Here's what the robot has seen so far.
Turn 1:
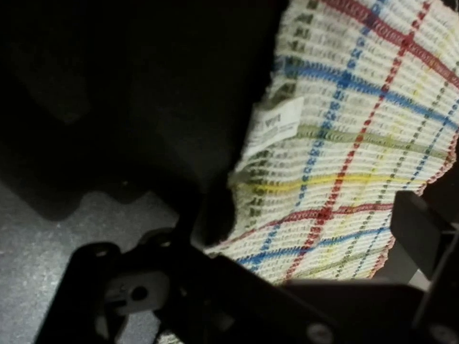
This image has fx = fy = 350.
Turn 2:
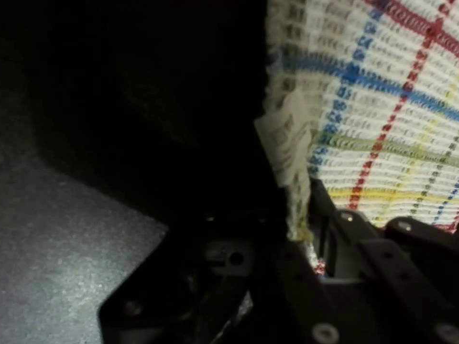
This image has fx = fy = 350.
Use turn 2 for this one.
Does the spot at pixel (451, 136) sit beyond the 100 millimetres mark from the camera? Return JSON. {"estimate": true}
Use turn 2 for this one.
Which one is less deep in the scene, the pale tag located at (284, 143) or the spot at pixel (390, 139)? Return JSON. {"estimate": "pale tag located at (284, 143)"}
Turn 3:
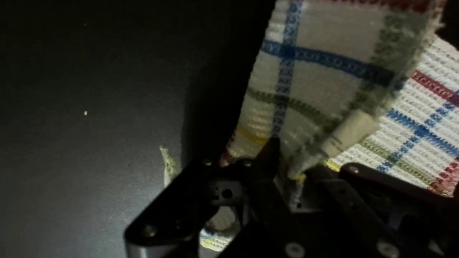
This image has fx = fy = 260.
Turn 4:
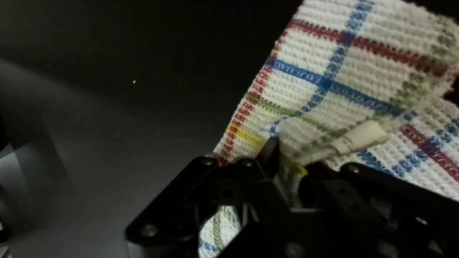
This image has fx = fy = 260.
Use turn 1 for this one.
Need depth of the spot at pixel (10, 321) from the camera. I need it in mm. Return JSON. {"estimate_mm": 125}
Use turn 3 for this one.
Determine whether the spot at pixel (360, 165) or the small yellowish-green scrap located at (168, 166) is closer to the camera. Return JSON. {"estimate": "spot at pixel (360, 165)"}
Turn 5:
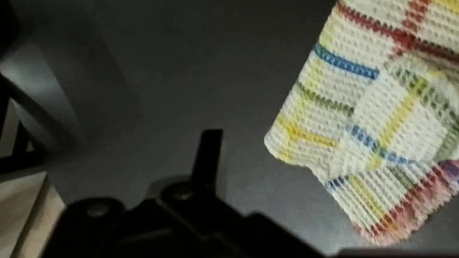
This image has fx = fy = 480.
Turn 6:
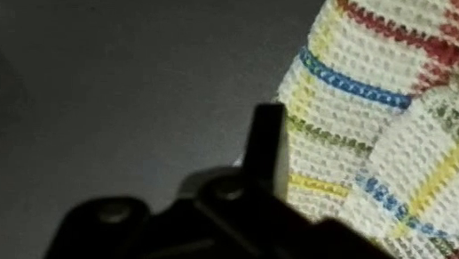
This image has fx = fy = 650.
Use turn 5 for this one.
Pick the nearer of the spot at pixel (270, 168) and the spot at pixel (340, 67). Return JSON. {"estimate": "spot at pixel (340, 67)"}
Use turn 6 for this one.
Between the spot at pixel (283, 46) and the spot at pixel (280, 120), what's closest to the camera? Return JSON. {"estimate": "spot at pixel (280, 120)"}
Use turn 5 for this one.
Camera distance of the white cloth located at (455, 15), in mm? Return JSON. {"estimate_mm": 233}
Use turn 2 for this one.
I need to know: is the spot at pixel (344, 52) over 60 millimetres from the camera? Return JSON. {"estimate": true}
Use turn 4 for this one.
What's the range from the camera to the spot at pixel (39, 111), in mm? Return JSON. {"estimate_mm": 427}
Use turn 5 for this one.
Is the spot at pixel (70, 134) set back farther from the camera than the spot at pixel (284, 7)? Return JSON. {"estimate": true}
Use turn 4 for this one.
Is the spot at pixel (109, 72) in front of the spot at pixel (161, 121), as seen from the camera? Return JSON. {"estimate": false}
